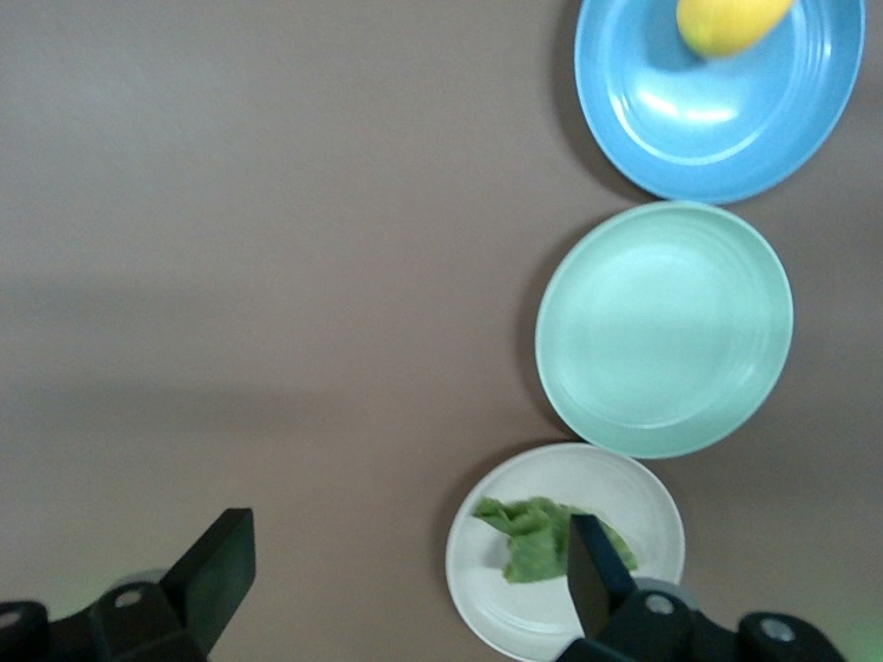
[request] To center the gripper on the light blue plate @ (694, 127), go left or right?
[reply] Right, I think.
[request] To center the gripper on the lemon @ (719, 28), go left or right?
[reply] Right, I think.
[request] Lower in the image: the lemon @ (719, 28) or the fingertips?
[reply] The fingertips are lower in the image.
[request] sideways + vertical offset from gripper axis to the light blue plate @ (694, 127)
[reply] It's 19.0 cm right and 19.4 cm up in the gripper's frame.
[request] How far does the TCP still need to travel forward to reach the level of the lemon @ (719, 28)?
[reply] 19.0 cm forward.
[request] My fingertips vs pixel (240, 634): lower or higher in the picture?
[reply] The fingertips are higher in the picture.
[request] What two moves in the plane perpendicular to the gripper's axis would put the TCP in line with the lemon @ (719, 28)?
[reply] The sideways and vertical offset from the gripper's axis to the lemon @ (719, 28) is 18.2 cm right and 24.0 cm up.
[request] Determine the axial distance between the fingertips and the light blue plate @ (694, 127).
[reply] Estimated 23.9 cm.
